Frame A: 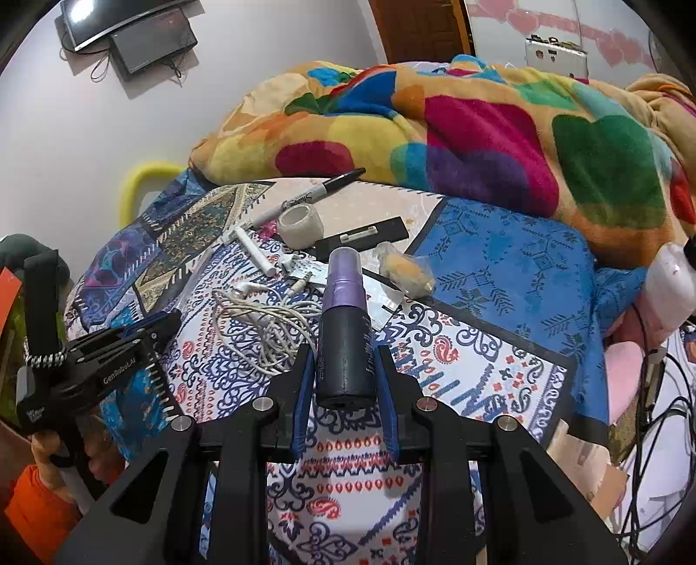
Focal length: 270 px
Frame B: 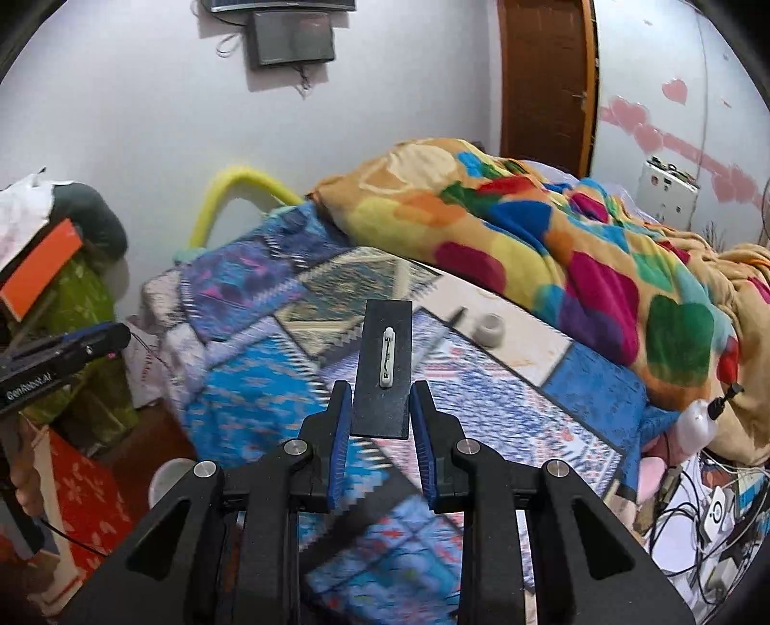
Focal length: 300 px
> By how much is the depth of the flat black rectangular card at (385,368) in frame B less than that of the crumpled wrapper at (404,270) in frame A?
2.8 cm.
